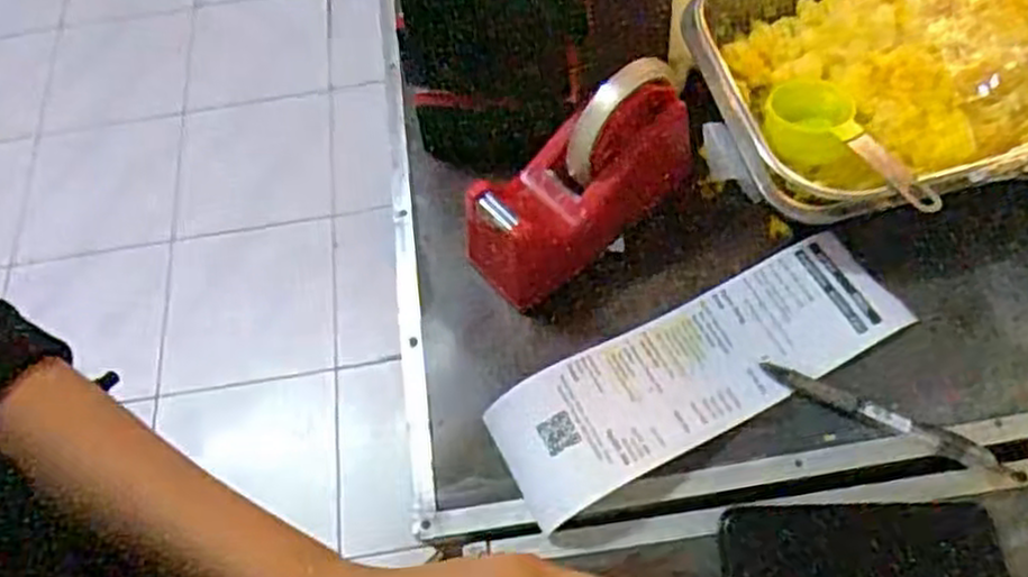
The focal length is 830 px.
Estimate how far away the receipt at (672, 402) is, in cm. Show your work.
Opposite edges: (509, 472), (865, 272)
Physical size ~ 24.5 cm
Apparent size = sqrt((865 - 509)**2 + (472 - 272)**2) = 408 px
Depth = focal length * physical size / apparent size = 830 * 24.5 / 408 = 49.8 cm
